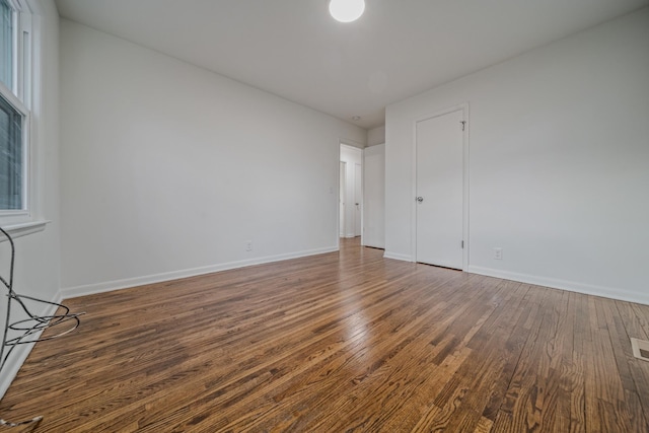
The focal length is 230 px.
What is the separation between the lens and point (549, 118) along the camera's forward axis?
8.24ft

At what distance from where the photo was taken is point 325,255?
14.0ft

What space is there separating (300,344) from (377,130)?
4.65m

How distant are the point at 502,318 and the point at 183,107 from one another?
3848 millimetres

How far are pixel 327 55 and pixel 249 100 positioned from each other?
1.32 m

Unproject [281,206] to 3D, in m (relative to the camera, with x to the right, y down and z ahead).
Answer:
(-0.70, -0.17, 3.80)

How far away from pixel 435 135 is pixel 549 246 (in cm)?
193

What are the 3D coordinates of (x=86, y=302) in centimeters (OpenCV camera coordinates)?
(-210, 76, 206)

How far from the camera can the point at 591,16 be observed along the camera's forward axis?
2148 mm

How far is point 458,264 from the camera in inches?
126

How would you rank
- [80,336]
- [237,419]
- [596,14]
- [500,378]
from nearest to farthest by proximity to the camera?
[237,419] → [500,378] → [80,336] → [596,14]

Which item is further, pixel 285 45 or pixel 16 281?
pixel 285 45

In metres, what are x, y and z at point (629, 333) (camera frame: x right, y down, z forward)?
(2.08, 0.80, 1.59)

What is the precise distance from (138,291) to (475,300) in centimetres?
326

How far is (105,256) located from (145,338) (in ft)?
4.60

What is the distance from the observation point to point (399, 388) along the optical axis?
1088 mm

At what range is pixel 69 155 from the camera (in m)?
2.19

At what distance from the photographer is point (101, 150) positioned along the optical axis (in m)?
2.33

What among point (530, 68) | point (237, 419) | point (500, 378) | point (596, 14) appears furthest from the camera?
point (530, 68)

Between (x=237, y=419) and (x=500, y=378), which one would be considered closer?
(x=237, y=419)

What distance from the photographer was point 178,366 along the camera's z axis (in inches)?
49.0

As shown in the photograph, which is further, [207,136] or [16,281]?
[207,136]

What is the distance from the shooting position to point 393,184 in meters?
3.93
